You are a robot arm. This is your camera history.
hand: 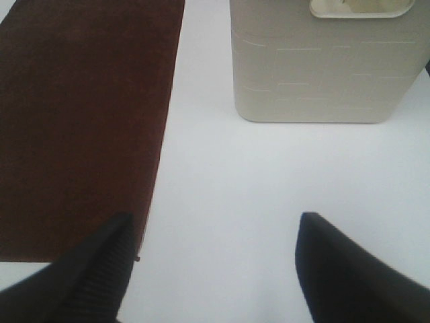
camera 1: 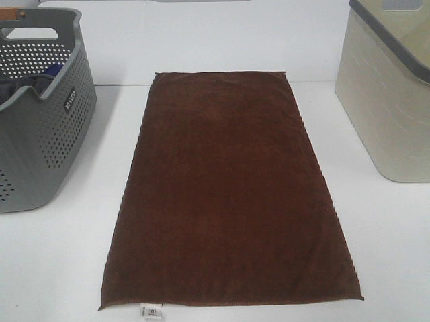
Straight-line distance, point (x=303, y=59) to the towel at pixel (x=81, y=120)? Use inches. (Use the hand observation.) 12.3 inches
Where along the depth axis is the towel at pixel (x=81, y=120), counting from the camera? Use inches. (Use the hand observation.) 18.8 inches
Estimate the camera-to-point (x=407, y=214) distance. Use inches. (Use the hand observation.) 15.3 inches
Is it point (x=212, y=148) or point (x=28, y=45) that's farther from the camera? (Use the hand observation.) point (x=28, y=45)
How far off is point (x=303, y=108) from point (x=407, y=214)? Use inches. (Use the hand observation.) 6.8 inches
